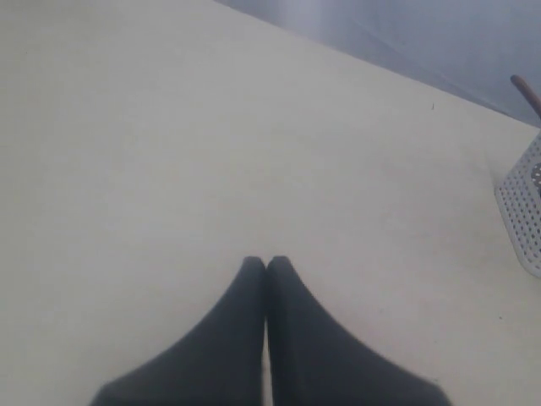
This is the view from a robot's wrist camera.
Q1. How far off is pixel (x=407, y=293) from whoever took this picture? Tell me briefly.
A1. I'd say 13 inches.

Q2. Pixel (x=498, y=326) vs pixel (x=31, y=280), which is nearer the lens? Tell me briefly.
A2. Pixel (x=31, y=280) is closest.

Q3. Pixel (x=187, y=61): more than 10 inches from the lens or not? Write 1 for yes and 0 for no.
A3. 1

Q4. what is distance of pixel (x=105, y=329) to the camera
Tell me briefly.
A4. 9 inches from the camera.

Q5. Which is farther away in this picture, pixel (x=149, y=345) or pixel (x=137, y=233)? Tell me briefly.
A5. Pixel (x=137, y=233) is farther.

